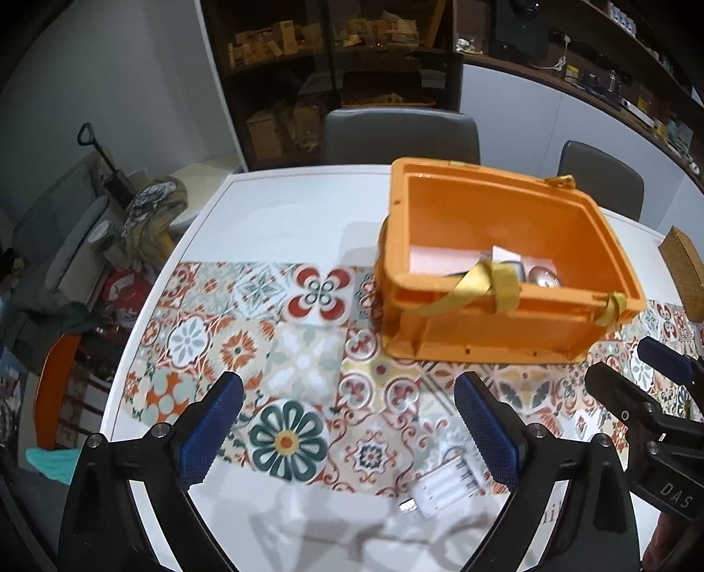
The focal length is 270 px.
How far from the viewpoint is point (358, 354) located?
0.312 meters

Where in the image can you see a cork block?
(684, 269)

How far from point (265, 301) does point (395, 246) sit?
0.226 meters

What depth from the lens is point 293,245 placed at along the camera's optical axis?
42.2 cm

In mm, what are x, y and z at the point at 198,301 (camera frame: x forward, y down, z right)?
(379, 3, -236)

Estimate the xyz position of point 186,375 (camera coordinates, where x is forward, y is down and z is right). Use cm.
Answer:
(31.0, 10.3, -22.0)

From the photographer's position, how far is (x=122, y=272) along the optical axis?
47.72 inches

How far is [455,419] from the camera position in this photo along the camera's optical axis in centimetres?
25.8

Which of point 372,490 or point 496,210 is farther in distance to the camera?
point 496,210

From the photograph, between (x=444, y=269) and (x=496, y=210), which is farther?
(x=444, y=269)

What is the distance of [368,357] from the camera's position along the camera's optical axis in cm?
30.9

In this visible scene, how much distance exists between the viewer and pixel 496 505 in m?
0.194

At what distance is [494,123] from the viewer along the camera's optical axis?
0.677m

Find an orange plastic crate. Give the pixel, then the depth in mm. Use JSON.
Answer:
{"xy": [484, 326], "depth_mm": 237}

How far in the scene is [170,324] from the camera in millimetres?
359

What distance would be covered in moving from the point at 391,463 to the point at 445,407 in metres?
0.084

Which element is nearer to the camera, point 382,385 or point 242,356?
point 382,385

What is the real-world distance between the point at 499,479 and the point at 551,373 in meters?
0.295

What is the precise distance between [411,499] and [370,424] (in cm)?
9.5
